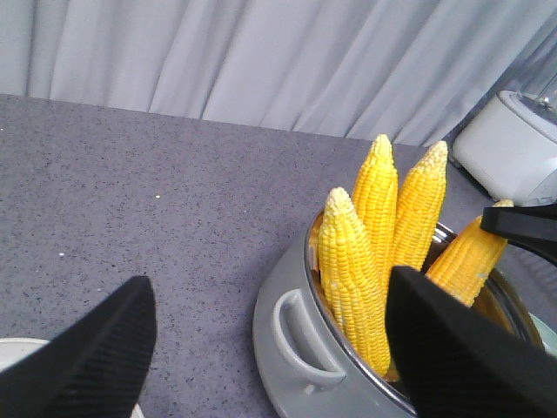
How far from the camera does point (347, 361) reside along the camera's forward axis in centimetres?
29.9

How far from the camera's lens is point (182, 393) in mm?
372

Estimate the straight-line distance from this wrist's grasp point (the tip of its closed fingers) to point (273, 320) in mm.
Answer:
198

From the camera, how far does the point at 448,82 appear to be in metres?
0.84

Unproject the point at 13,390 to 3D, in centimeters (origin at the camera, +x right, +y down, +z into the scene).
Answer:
(-3.9, 3.1, 6.7)

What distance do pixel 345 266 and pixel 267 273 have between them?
0.20m

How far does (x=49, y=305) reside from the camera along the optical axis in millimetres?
380

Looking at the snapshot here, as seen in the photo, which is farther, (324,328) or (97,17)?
(97,17)

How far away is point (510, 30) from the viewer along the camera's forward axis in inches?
31.81

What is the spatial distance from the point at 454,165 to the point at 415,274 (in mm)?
931

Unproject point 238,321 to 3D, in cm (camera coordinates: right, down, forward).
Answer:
(-3.0, 13.5, 44.6)

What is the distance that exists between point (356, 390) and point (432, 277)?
16.9 centimetres

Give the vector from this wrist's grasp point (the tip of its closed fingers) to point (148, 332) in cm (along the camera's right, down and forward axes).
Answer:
(-3.1, 0.6, -0.9)

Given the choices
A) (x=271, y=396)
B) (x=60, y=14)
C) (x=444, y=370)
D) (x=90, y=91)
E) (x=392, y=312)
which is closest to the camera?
(x=444, y=370)

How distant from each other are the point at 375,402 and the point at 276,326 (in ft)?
0.27

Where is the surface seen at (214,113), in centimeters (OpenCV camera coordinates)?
(-8.7, -12.4, 69.9)

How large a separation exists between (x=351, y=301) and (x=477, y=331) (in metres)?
0.26

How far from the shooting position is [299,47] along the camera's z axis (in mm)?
669

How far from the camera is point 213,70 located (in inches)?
25.47

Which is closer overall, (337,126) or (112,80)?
(112,80)

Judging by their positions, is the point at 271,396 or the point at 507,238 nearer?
the point at 271,396

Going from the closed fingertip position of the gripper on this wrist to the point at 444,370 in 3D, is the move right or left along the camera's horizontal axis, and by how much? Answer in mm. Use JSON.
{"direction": "right", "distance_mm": 36}

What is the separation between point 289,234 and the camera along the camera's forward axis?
1.884ft

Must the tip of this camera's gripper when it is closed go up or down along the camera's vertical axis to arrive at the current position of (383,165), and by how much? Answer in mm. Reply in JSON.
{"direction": "up", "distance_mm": 54}

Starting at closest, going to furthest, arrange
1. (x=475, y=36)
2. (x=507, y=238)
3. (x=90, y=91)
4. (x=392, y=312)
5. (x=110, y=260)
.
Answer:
(x=392, y=312) → (x=507, y=238) → (x=110, y=260) → (x=90, y=91) → (x=475, y=36)

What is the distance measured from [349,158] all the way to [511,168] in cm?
32.9

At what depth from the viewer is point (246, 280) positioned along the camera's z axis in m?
0.49
